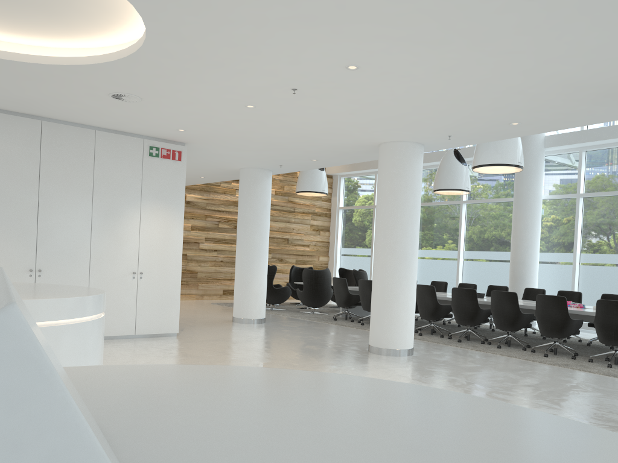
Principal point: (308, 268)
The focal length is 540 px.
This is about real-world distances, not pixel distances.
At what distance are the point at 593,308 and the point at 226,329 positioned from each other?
6.29 meters

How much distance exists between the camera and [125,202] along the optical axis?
26.3 ft

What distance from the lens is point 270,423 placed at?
1.10m

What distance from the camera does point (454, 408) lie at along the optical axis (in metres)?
1.29

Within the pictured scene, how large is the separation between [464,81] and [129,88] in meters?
3.51

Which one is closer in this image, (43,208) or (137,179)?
(43,208)

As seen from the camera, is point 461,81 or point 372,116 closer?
point 461,81

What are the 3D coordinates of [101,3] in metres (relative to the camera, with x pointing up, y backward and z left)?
(2.14, -4.31, 1.67)

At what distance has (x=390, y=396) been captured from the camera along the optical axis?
4.50ft

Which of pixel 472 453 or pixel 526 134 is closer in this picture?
pixel 472 453

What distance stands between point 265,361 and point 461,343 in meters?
3.96

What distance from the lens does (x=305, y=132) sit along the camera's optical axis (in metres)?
7.43

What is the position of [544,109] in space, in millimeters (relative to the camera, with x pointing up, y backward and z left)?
(1739, -5842, -2566)

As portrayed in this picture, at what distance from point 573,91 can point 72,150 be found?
6336mm

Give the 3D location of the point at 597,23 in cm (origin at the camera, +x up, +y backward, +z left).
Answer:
(173, -378, -203)

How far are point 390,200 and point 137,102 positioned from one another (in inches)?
143

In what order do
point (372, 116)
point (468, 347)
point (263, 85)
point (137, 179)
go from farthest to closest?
point (468, 347) → point (137, 179) → point (372, 116) → point (263, 85)

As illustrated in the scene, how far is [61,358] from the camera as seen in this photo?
364 centimetres

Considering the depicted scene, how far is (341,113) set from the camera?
6.38 meters

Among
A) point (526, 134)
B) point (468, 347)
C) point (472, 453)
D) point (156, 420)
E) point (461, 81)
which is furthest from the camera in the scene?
point (468, 347)

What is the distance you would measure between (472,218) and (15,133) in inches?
453

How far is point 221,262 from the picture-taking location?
1601 centimetres

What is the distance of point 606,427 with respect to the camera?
4.67m
